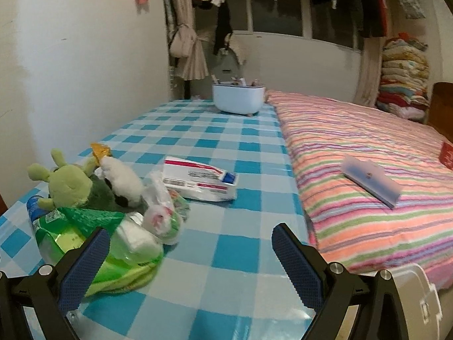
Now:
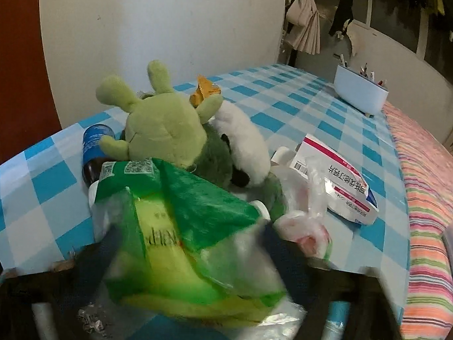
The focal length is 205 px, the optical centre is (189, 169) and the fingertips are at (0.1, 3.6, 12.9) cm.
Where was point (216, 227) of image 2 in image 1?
[106, 229]
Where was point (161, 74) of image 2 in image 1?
[58, 156]
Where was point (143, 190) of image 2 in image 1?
[59, 228]
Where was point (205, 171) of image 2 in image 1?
[93, 202]
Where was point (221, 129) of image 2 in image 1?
[105, 176]
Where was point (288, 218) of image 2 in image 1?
[146, 211]
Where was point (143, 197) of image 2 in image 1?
[61, 232]
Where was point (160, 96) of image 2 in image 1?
[61, 168]
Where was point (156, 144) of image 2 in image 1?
[65, 195]
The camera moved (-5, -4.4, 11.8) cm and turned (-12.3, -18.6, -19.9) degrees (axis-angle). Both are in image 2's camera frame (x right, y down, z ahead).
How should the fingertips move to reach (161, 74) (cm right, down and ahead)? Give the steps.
Same point in image 1: (58, 156)
Lens distortion: too large to triangulate
Estimated depth ≈ 14.2 cm
Right of the camera ≈ -2.1 cm
Down from the camera ≈ -7.2 cm
Offset = (right, down, depth) − fingertips = (-2.1, -7.2, 14.2) − (0.1, 3.6, 12.9) = (-2.2, -10.8, 1.3) cm
Would closing now pinch that exact spot? no
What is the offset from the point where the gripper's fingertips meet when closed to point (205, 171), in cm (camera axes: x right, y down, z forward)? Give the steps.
Same point in image 1: (93, 202)
Lens distortion: too large to triangulate
Estimated depth ≈ 15.0 cm
Right of the camera = (x − centre x) × depth ÷ focal length = (205 − 189) × 15.0 ÷ 205 = 1.2 cm
Down from the camera = (y − centre y) × depth ÷ focal length = (171 − 169) × 15.0 ÷ 205 = 0.1 cm
Offset = (right, down, depth) − fingertips = (1.2, 0.1, 15.0) − (0.1, 3.6, 12.9) = (1.1, -3.5, 2.1) cm
Would closing now pinch that exact spot? no
